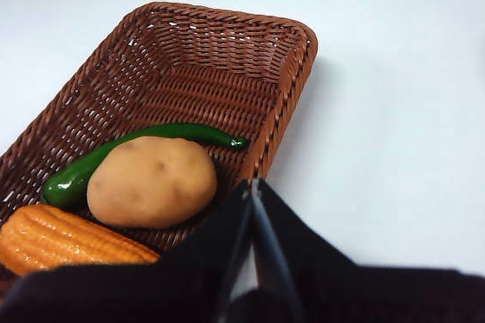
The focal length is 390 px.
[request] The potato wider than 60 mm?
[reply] Yes
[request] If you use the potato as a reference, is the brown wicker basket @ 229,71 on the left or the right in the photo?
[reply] Right
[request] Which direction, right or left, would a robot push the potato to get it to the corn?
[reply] Left
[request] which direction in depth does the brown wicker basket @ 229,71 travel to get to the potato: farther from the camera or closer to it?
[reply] Closer
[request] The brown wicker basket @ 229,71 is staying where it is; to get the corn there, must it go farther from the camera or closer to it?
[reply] Farther
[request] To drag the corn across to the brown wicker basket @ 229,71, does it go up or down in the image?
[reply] Up
